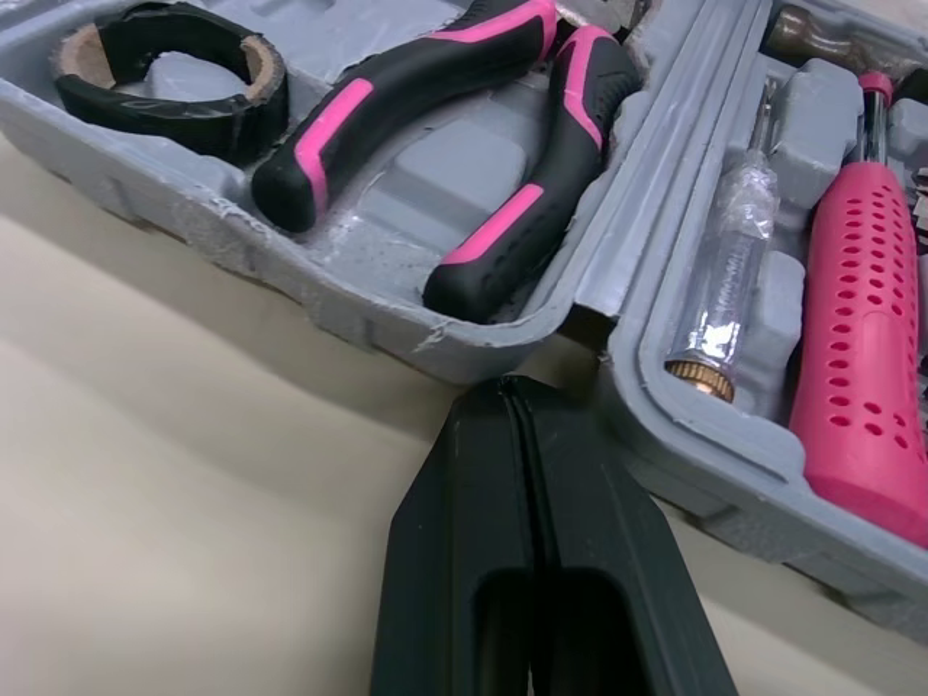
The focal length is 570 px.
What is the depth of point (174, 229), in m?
0.100
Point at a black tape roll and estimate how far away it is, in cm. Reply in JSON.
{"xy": [167, 65], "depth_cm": 12.0}
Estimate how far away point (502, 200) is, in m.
0.118
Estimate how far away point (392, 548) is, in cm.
6.8
